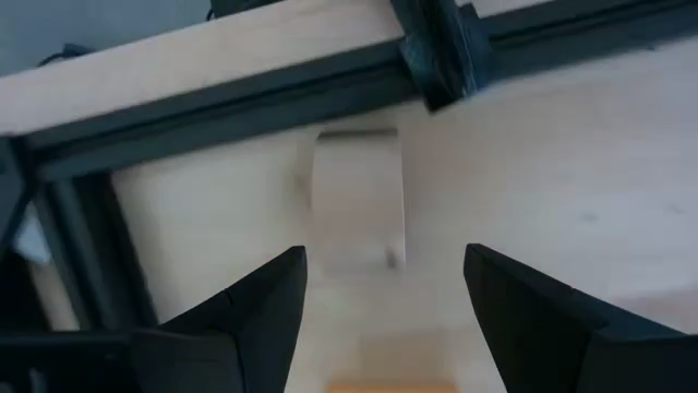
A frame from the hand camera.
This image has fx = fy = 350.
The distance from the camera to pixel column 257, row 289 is 8 cm.
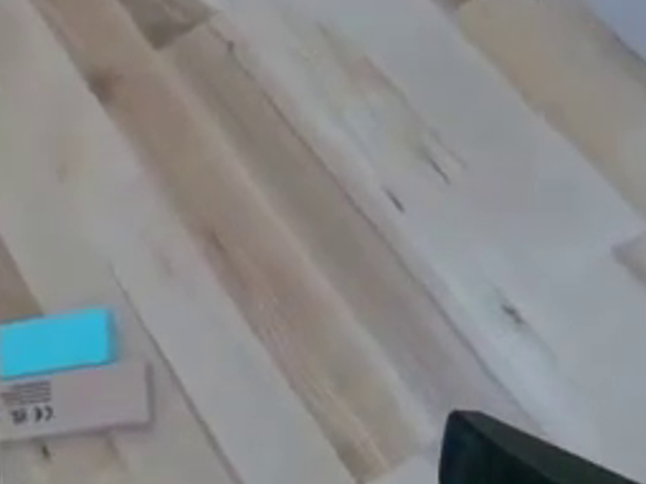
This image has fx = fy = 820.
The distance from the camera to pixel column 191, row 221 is 44 cm.
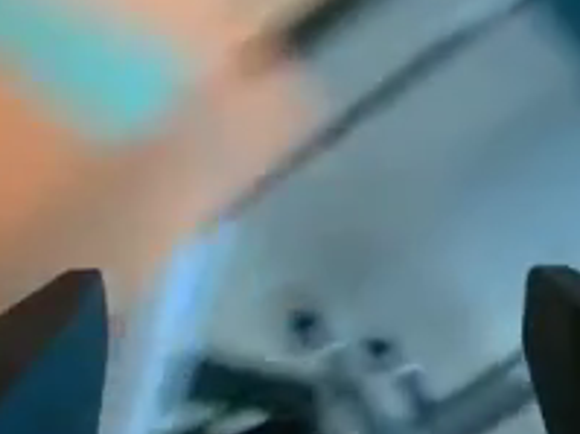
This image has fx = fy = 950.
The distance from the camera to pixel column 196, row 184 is 28 cm.
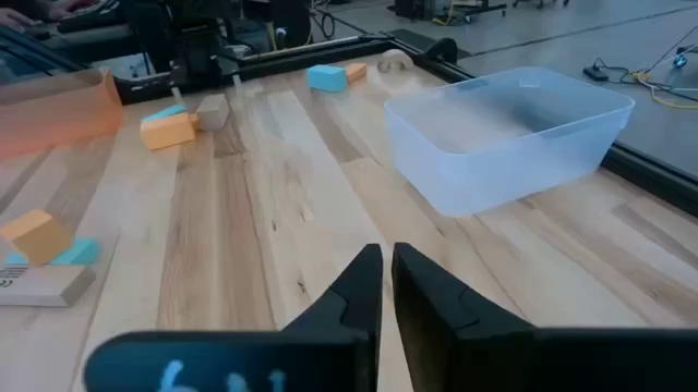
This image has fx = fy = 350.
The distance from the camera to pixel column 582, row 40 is 302 cm.
